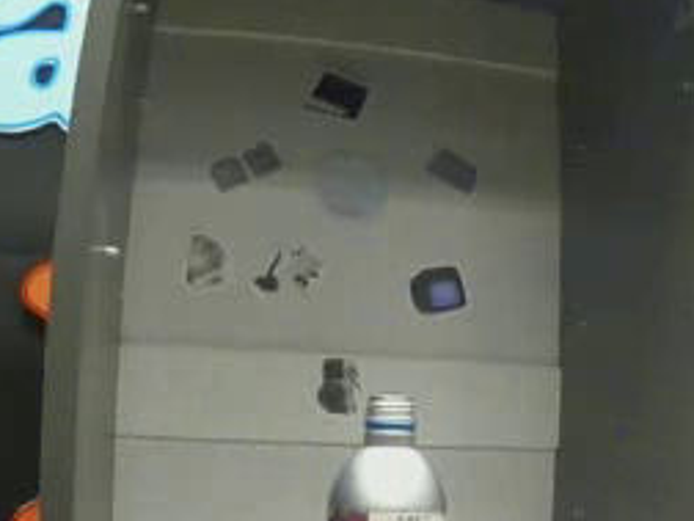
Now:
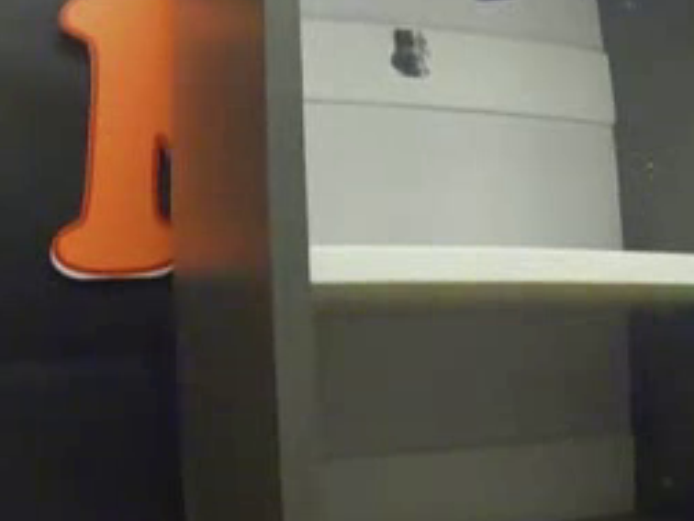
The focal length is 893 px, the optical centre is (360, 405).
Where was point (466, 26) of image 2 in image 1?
[404, 348]
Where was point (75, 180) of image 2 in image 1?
[30, 457]
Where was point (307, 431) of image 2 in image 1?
out of view
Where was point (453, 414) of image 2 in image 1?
out of view
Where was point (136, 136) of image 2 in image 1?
hidden
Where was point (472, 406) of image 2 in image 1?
out of view
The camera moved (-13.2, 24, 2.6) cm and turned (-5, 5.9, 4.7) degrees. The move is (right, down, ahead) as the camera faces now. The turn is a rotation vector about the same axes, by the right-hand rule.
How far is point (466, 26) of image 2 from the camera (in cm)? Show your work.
Match in image 1: (404, 348)
Lens distortion: too large to triangulate
Estimated depth ≈ 67.6 cm
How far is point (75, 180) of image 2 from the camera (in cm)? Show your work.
Match in image 1: (30, 457)
Lens distortion: too large to triangulate
Estimated depth ≈ 73.8 cm
